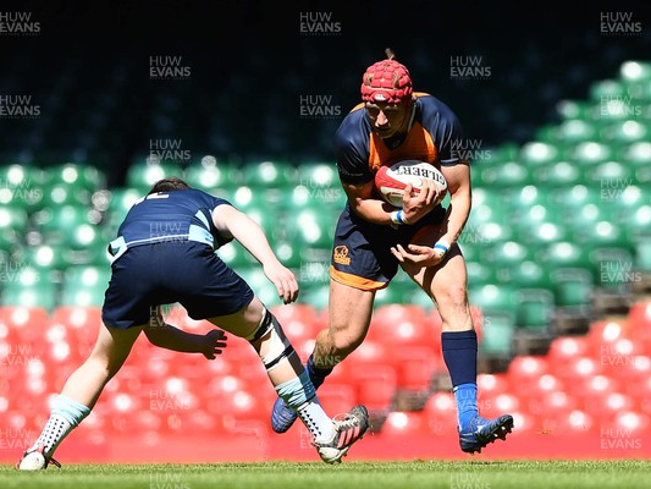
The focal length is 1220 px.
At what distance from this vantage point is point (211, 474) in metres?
5.28

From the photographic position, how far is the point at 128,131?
1542 centimetres

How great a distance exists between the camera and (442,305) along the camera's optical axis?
6.32 meters

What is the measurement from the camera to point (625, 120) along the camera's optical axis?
13816 mm

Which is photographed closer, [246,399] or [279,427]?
[279,427]

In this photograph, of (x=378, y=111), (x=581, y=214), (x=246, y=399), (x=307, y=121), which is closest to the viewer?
(x=378, y=111)

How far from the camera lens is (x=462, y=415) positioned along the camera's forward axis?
610 cm

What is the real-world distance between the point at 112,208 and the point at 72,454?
16.0ft

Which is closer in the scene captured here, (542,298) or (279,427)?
(279,427)

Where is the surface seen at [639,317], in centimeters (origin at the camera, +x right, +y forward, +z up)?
(274, 1060, -63)

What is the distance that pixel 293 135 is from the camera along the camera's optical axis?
15033 millimetres

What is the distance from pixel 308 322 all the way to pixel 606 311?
277cm

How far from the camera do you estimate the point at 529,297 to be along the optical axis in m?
10.8

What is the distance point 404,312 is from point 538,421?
1708mm

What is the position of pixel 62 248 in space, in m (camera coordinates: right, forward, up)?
(-2.71, 12.55, -0.04)

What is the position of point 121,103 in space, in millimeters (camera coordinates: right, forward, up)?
(-2685, 16010, 1857)

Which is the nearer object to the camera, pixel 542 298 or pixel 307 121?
pixel 542 298

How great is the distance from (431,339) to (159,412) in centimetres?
235

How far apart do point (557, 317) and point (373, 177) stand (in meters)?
4.90

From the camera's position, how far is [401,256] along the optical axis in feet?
21.0

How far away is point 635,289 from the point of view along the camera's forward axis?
1131cm

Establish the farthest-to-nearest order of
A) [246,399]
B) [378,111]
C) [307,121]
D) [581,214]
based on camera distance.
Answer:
[307,121] > [581,214] > [246,399] > [378,111]

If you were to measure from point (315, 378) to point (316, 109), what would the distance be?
869cm
